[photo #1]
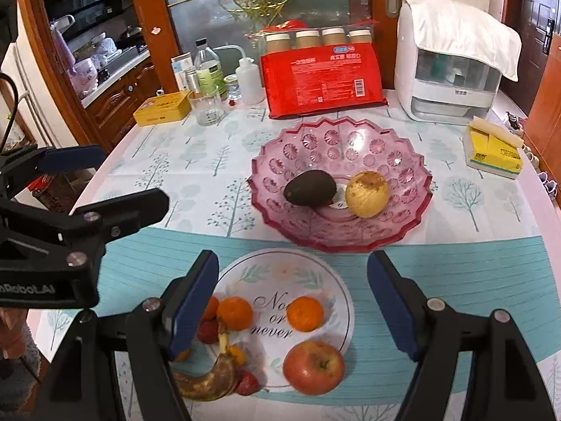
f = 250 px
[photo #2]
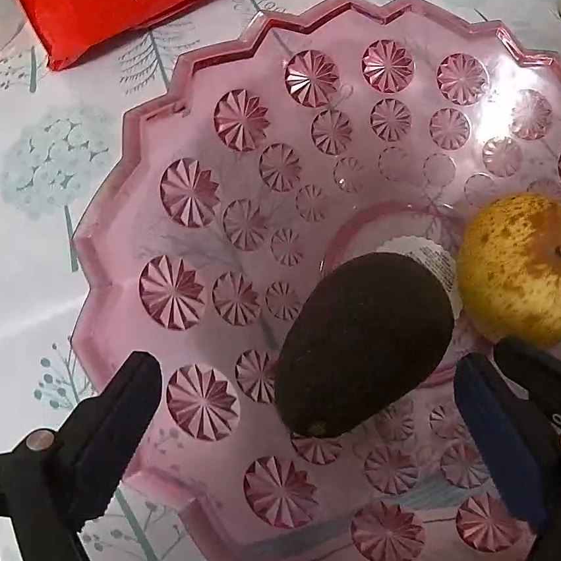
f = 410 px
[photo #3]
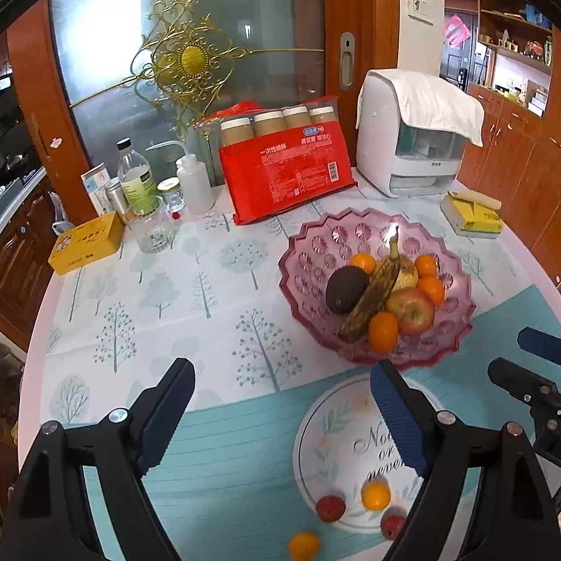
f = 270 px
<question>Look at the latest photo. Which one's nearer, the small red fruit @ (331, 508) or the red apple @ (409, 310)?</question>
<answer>The small red fruit.</answer>
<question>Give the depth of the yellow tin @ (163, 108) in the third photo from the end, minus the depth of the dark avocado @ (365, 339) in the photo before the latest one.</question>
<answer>19.9 inches.</answer>
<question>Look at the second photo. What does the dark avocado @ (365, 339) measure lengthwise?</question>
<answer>Roughly 2.9 inches.</answer>
